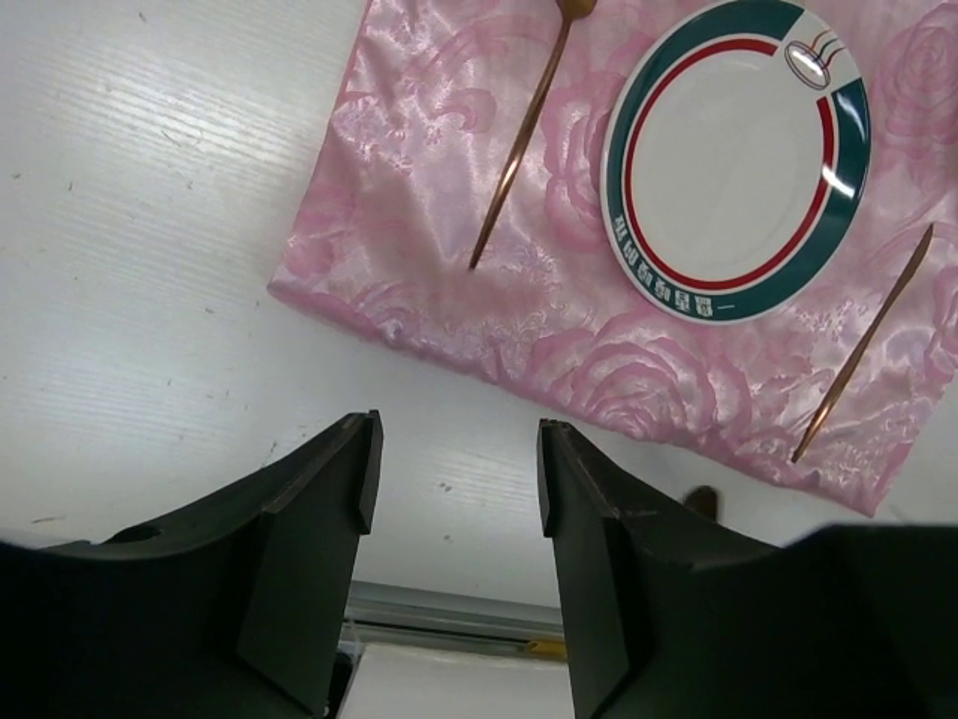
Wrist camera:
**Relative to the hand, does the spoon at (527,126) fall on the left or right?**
right

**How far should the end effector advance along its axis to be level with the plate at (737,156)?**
27.5 centimeters

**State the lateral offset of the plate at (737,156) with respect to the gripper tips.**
17.6 centimeters to the right

